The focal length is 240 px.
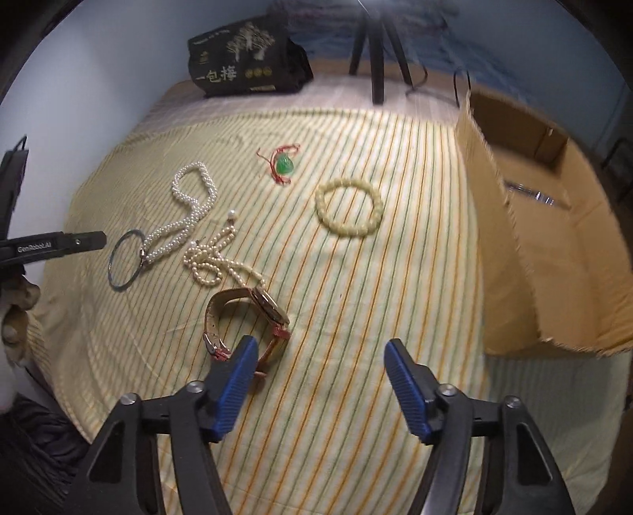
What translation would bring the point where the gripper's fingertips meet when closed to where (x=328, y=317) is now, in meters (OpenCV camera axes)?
(0.006, -0.009, 0.032)

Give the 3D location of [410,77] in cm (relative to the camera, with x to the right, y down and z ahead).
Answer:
(15.5, -33.4, 28.6)

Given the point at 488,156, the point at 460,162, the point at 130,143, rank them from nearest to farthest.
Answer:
the point at 488,156, the point at 460,162, the point at 130,143

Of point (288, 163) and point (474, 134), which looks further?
point (288, 163)

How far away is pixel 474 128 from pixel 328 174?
0.139m

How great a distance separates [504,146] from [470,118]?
0.396ft

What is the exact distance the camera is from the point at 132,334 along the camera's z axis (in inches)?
6.86

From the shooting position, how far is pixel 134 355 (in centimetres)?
16.6

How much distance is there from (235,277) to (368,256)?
100 mm

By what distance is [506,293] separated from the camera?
0.361 feet

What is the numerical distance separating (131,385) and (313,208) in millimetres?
230

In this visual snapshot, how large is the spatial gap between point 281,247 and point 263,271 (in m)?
0.023

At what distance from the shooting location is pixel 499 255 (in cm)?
12.0

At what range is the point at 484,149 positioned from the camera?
0.128 meters

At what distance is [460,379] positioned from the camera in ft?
0.431

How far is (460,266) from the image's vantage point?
0.528 ft

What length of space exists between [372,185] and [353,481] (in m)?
0.232

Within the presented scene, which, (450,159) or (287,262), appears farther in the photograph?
(450,159)

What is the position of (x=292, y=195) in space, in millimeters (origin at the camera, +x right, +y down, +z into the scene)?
(-23, -70, 206)

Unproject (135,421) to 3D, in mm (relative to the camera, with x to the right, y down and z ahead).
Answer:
(-57, 46, 49)

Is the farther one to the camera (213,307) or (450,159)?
(450,159)

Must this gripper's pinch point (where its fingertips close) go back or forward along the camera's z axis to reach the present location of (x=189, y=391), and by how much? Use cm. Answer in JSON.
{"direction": "back", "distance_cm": 6.2}

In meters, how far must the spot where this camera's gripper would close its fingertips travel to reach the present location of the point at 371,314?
0.045

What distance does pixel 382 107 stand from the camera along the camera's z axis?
0.261 metres

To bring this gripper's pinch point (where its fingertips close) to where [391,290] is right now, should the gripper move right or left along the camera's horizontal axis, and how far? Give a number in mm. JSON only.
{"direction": "right", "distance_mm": 49}

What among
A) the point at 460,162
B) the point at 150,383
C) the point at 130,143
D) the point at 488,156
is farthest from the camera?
the point at 130,143

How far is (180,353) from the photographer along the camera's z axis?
0.163 m
